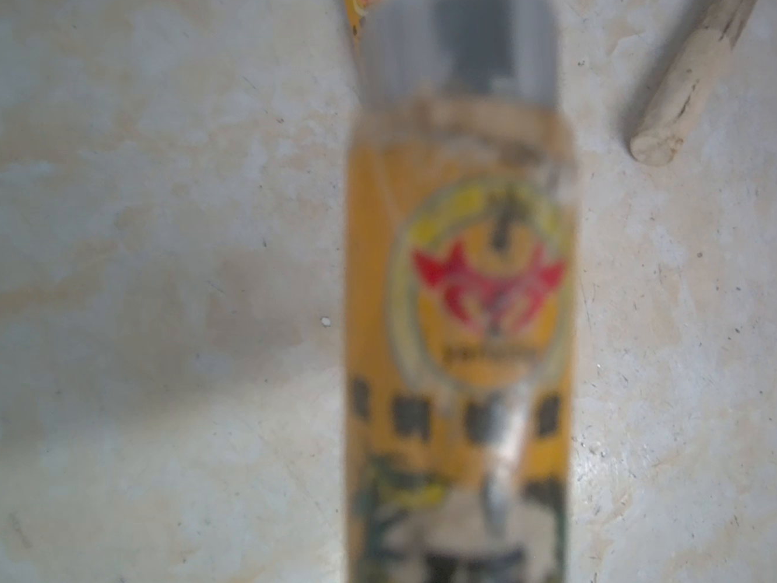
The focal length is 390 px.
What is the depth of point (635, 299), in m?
0.20
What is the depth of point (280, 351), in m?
0.16
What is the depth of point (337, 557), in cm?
16.5
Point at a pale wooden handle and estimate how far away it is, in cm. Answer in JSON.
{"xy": [676, 104], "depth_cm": 18.5}
